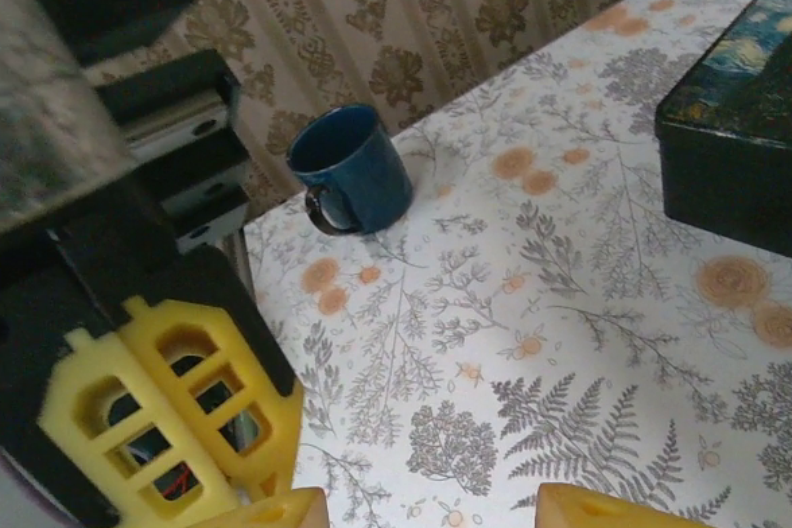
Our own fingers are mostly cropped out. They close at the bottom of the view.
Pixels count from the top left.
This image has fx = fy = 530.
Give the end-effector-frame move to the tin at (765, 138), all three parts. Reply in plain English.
The move is 7.0 inches to the right, 1.5 inches up and 8.4 inches forward.
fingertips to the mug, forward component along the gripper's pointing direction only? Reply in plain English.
14.4 inches in the pointing direction.
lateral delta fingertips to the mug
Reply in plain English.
Best guess: 2.3 inches to the left.
